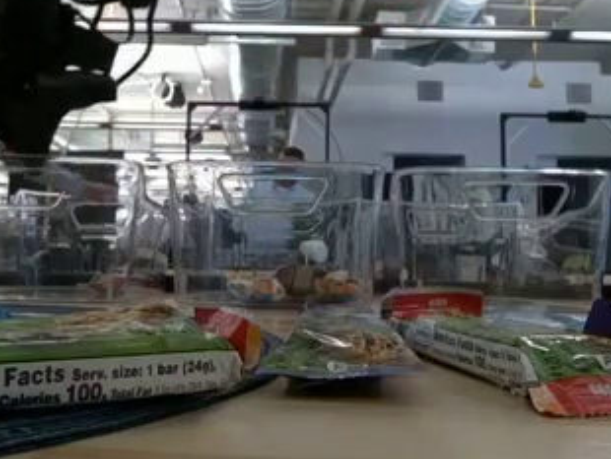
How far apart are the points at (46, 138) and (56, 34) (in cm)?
8.8
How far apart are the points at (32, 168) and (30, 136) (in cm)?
3.3
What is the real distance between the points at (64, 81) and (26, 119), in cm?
7.2
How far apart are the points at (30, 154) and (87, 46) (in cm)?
10.5
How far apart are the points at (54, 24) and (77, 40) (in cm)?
2.5
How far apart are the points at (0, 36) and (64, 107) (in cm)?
9.3
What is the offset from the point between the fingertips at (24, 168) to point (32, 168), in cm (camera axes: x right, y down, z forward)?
1.1, 0.1, -1.2
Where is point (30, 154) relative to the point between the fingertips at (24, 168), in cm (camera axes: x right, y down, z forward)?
1.3, -1.1, -2.2
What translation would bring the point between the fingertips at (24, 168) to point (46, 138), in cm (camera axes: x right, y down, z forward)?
2.5, -2.4, -1.9
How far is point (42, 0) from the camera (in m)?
0.51
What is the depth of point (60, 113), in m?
0.54
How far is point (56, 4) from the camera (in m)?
0.52
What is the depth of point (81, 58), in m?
0.56
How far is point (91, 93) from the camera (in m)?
0.49
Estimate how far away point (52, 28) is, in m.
0.52
